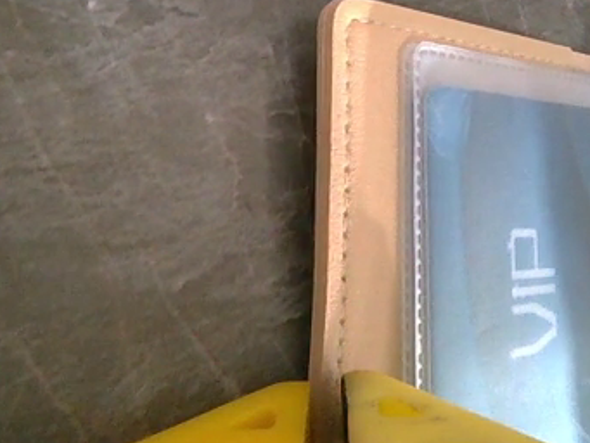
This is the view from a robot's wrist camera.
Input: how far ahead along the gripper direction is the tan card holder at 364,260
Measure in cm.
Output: 1.2 centimetres
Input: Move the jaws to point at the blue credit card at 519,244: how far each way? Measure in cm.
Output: right: 3.0 centimetres / up: 1.0 centimetres
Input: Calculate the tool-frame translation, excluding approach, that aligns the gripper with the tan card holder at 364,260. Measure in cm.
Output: right: 0.4 centimetres / up: 1.7 centimetres
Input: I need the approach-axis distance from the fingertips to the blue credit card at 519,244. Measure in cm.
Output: 2.7 centimetres
